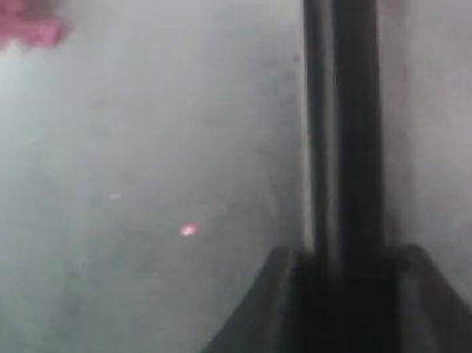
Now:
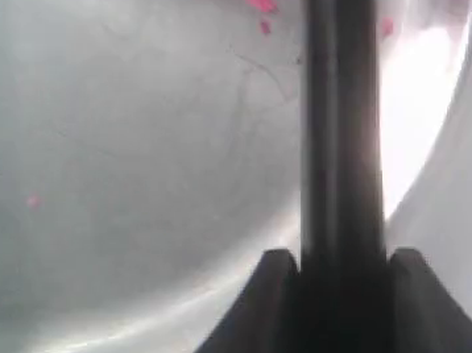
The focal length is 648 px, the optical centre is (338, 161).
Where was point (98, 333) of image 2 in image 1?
out of view
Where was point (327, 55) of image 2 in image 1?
moved
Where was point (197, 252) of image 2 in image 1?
hidden
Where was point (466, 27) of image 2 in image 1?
out of view
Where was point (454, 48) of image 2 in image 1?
out of view
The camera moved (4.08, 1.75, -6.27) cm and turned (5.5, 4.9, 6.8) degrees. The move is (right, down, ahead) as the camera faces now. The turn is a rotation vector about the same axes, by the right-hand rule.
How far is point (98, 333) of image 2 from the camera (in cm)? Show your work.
Match in image 1: out of view, so can't triangulate
Estimated depth ≈ 18.6 cm
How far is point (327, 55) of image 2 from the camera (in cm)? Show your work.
Match in image 1: it moved, so can't triangulate
Estimated depth ≈ 11.1 cm
